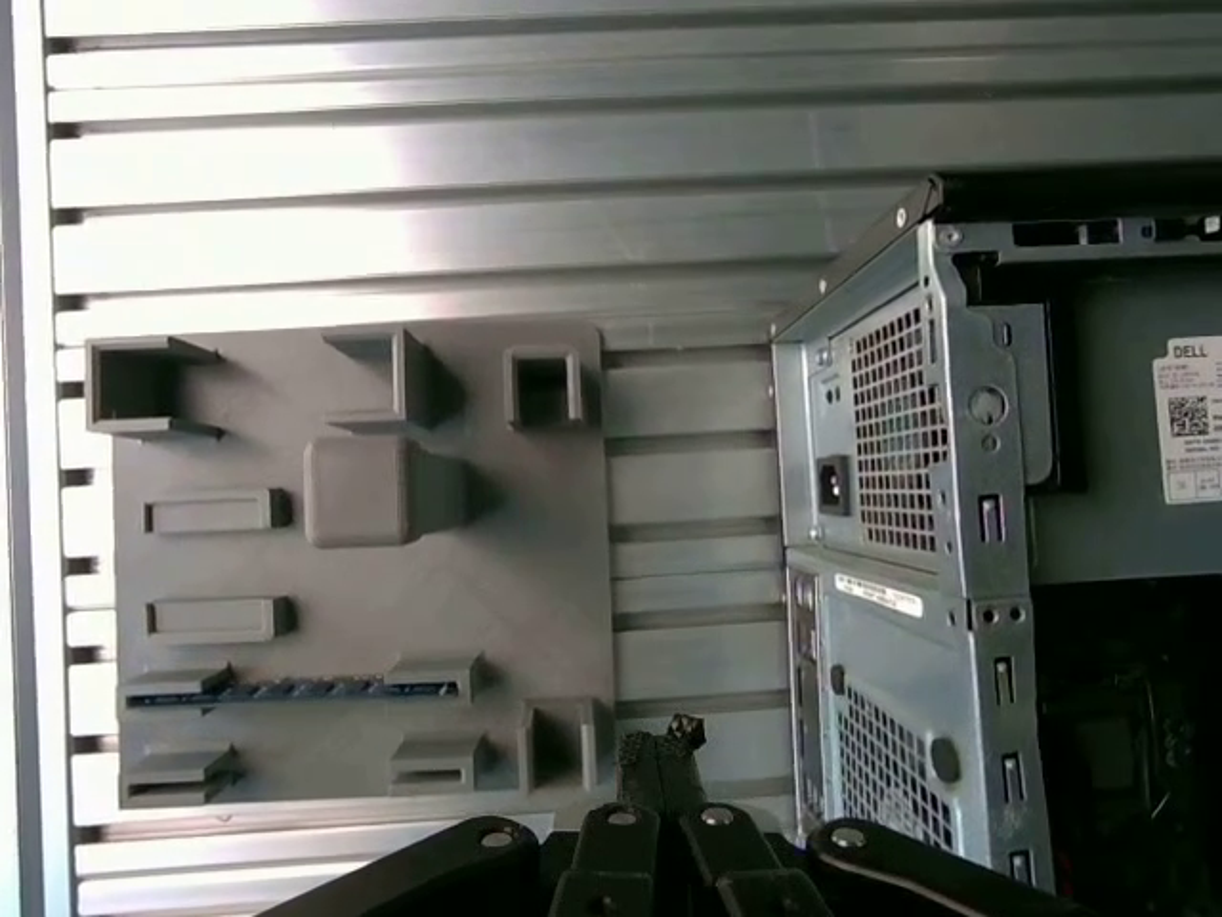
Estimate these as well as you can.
Query: Does the low grey bracket at pixel (167,778) surpass 1 centimetre in width?
Result: Yes
Query: Can you tell how far the low grey bracket at pixel (167,778) is from the camera?
Result: 30.4 centimetres
